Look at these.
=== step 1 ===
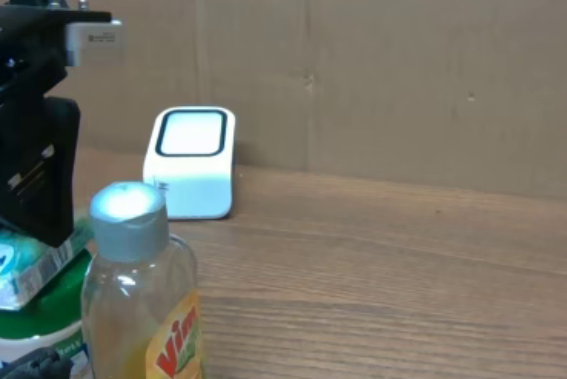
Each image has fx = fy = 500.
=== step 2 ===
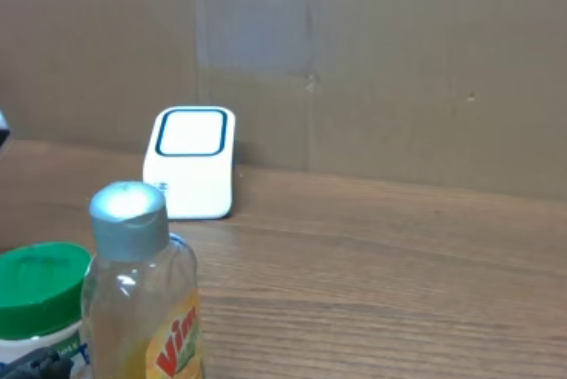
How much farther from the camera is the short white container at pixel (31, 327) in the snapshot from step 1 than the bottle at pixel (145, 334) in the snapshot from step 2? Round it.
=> 5 centimetres
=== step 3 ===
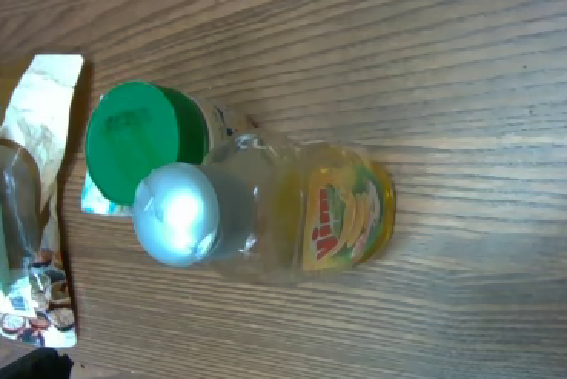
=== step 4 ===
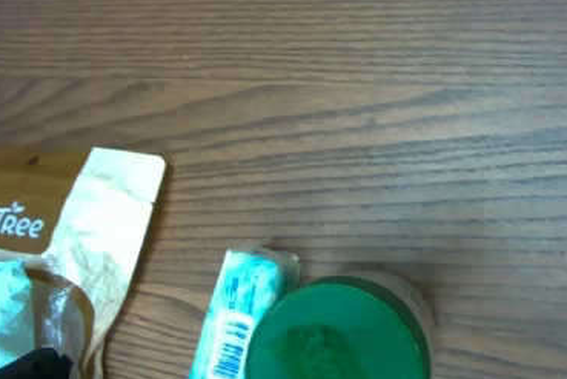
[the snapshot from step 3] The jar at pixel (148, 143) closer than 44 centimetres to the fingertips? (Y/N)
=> Y
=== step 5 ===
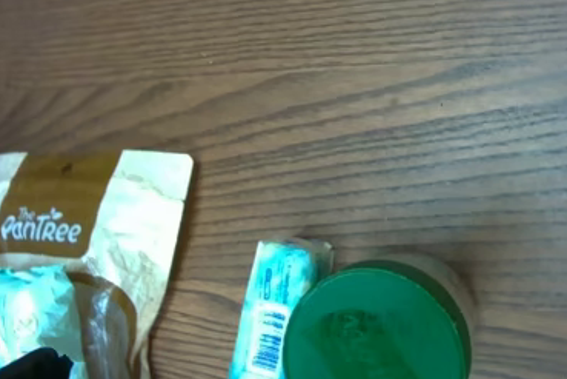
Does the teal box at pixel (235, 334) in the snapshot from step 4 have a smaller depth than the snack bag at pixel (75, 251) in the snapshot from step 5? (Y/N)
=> Y
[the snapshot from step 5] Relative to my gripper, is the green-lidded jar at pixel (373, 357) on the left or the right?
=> right
